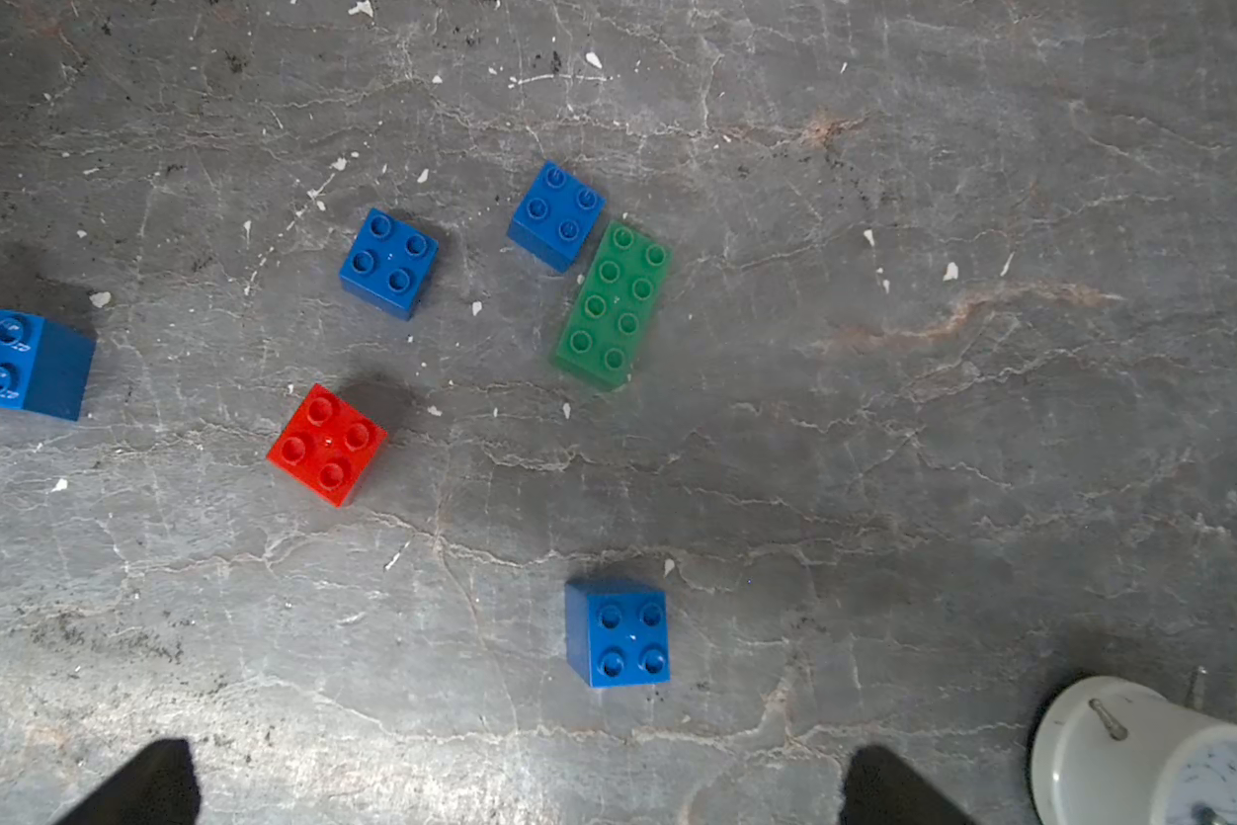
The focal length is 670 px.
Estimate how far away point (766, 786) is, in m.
0.29
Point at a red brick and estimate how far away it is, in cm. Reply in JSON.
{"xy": [329, 445], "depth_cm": 24.6}
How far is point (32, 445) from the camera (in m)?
0.27
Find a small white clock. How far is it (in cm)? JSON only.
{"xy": [1174, 813], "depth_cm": 26.7}
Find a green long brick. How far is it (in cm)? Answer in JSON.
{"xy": [612, 304], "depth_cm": 28.9}
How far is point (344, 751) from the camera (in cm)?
26.8
